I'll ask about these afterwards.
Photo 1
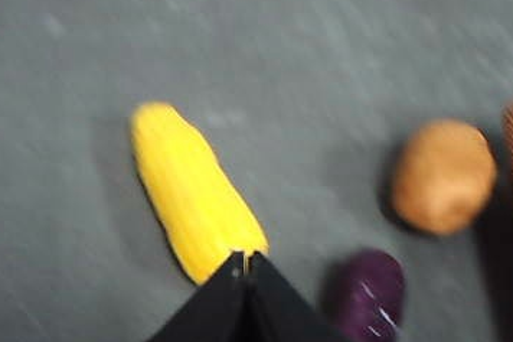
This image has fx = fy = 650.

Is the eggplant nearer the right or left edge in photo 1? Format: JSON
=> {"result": "right"}
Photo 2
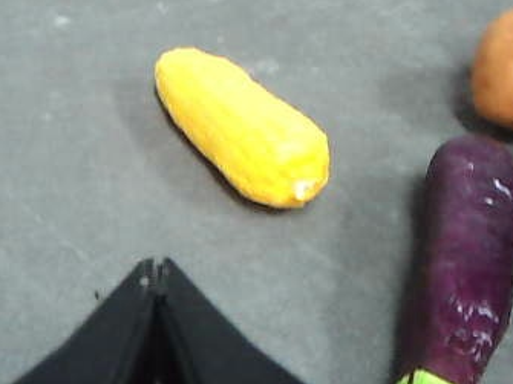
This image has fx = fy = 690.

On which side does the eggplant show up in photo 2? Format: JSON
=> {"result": "right"}
